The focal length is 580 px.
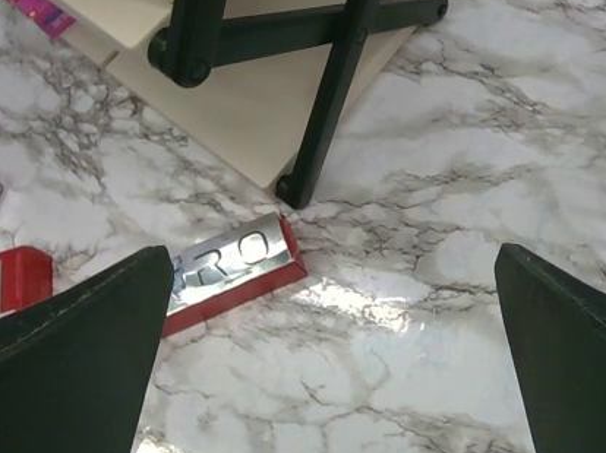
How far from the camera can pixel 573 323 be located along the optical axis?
0.095 meters

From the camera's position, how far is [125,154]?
573 mm

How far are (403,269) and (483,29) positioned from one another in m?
0.236

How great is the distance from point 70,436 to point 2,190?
569mm

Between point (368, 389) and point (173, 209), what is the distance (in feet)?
0.782

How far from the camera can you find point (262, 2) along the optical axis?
55.2 cm

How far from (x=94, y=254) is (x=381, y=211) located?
0.879ft

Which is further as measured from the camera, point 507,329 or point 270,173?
point 270,173

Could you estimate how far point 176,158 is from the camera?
0.556 m

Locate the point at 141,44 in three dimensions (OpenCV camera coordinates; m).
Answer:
(-0.084, -0.095, 0.301)

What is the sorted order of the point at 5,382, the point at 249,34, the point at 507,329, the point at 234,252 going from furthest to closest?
the point at 234,252 > the point at 249,34 > the point at 507,329 > the point at 5,382

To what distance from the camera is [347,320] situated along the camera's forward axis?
46.3cm

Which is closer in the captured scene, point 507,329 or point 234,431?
point 507,329

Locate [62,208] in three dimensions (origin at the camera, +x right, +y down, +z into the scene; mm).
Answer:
(-231, -19, 575)

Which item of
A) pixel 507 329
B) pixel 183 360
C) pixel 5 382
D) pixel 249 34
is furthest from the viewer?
pixel 183 360

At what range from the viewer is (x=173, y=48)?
29.1 cm

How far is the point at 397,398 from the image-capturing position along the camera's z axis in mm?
435

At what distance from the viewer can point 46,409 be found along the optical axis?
9.5cm

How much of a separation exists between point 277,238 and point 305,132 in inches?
3.40

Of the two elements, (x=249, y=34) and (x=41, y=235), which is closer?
(x=249, y=34)

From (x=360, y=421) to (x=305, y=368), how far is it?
5.9cm

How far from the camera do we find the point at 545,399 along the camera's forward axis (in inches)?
4.41

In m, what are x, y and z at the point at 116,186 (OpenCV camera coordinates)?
(-0.177, -0.039, 0.564)
